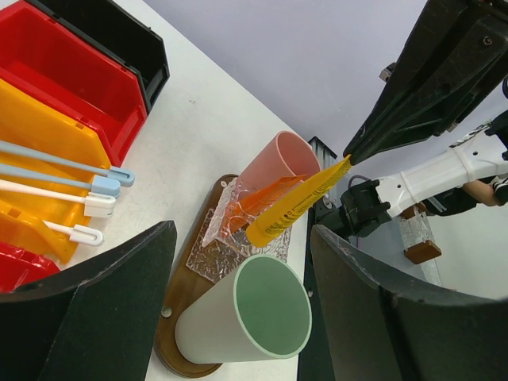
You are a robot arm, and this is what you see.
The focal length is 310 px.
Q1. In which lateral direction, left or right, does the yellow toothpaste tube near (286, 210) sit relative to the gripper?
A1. right

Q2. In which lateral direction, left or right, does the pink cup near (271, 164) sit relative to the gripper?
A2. right

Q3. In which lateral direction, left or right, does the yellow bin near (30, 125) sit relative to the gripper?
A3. left

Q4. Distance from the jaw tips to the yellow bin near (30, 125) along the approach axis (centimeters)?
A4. 16.5 cm

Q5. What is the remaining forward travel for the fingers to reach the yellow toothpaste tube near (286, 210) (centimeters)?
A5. 8.1 cm

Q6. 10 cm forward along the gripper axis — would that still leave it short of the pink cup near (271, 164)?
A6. yep

